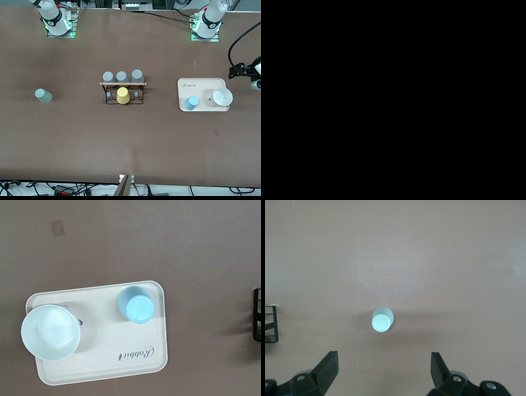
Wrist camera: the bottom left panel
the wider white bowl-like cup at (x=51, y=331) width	4.7 in.
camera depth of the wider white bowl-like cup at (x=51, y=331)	20.7 in.
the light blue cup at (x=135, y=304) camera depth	18.1 in.
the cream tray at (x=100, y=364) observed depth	22.4 in.
